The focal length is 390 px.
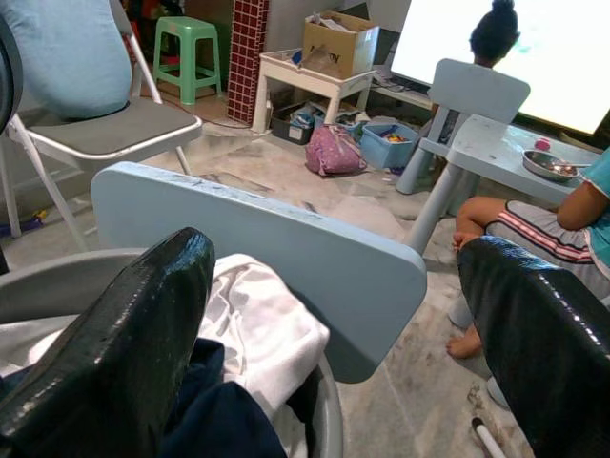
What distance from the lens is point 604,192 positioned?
0.904 m

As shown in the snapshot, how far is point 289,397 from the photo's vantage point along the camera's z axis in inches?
12.44

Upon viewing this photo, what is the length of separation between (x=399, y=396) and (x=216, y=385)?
34.40 inches

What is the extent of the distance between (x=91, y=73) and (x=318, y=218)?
0.931 meters

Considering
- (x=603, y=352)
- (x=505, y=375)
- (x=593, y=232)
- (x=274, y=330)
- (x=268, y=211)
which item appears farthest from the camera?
(x=593, y=232)

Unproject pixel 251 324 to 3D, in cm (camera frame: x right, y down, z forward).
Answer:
(-4.8, 8.9, 34.0)

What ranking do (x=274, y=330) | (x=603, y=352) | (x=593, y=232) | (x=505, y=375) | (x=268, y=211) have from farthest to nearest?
(x=593, y=232), (x=268, y=211), (x=274, y=330), (x=505, y=375), (x=603, y=352)

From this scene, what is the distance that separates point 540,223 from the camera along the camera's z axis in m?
1.010

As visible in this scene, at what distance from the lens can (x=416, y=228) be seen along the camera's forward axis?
1375 millimetres

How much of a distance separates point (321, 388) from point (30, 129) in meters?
1.010

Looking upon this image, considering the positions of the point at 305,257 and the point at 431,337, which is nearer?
the point at 305,257

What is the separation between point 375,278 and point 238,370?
17.4 centimetres

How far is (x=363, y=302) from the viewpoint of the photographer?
16.36 inches

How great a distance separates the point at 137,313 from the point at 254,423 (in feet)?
0.739

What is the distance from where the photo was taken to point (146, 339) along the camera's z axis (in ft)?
0.210

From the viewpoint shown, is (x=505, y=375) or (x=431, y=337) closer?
(x=505, y=375)

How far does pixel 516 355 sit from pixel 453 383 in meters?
1.139

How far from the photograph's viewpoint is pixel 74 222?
3.298ft

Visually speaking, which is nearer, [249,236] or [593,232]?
[249,236]

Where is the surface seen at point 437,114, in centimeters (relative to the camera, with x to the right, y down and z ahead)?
(58.4, -48.4, 168.9)

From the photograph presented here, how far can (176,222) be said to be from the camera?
0.434 metres

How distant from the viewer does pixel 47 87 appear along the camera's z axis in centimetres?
95.2

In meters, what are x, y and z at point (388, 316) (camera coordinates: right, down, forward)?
(0.090, 0.100, 0.414)
